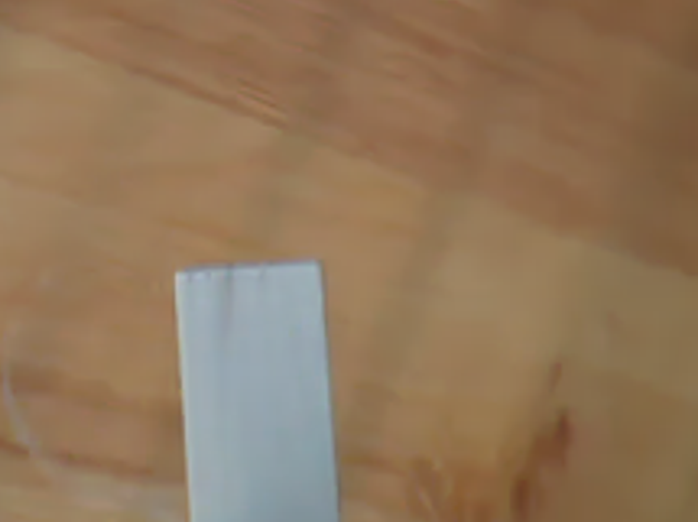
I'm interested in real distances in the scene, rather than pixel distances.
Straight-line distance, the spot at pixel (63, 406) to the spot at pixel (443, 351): 0.09 metres.
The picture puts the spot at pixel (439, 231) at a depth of 0.34 metres.
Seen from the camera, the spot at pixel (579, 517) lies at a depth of 0.35 metres.
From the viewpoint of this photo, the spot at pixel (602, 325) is 0.34 metres away.
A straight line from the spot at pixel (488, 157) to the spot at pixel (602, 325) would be 0.05 metres long.
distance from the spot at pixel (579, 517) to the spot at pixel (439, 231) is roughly 0.07 metres
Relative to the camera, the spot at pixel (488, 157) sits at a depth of 0.34 metres.
